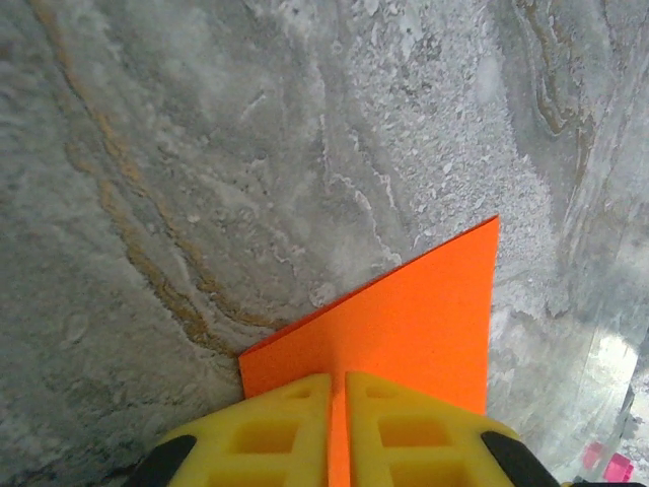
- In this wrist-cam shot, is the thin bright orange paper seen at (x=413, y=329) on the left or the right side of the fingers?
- For alignment with the thin bright orange paper seen at (x=413, y=329), the direction of travel is right.
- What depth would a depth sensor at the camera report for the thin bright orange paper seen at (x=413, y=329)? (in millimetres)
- In this image, the depth of the thin bright orange paper seen at (x=413, y=329) is roughly 113mm.
